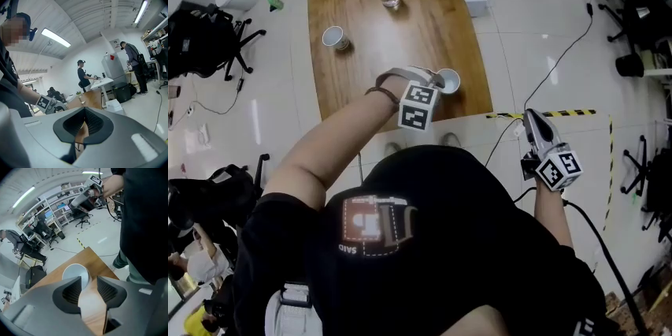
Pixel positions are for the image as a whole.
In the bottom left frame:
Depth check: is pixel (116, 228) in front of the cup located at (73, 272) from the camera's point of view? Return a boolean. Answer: false
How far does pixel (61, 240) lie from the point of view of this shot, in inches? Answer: 72.5in
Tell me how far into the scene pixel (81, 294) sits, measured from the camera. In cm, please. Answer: 17.0cm
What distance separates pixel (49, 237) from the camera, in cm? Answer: 161.2cm
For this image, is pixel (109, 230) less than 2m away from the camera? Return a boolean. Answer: true
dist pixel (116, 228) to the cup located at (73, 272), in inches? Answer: 71.6in
